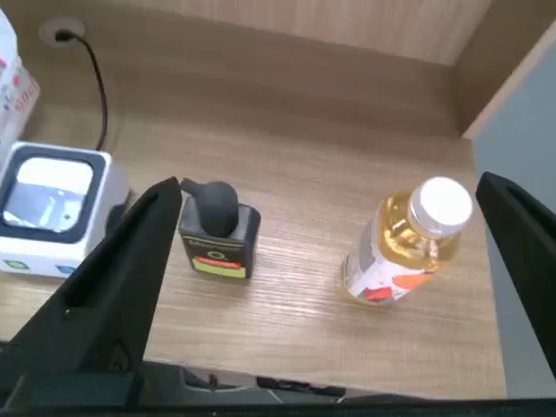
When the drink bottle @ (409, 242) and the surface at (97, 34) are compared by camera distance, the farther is the surface at (97, 34).
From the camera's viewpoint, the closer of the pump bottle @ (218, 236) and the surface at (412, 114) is the pump bottle @ (218, 236).
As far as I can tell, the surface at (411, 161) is 505 millimetres from the camera.
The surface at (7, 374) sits 64 millimetres from the camera.
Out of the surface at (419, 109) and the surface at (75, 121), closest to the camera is the surface at (75, 121).
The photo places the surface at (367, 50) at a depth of 581 millimetres.
